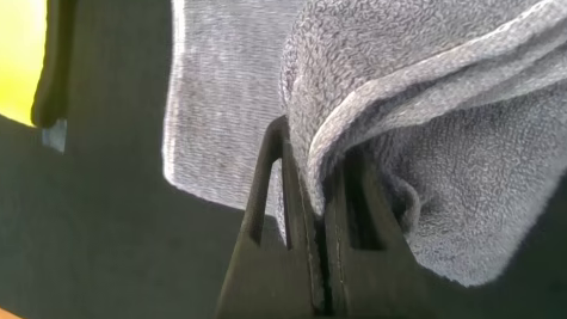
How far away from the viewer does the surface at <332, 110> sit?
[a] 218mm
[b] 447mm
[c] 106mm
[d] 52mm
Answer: c
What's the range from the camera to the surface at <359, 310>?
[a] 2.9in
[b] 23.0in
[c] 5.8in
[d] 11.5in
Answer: a
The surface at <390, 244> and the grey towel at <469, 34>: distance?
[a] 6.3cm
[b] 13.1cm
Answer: a
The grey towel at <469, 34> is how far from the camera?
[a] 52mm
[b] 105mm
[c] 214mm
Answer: b
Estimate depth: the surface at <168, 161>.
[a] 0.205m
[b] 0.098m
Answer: a
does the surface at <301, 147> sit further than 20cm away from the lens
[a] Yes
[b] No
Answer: b
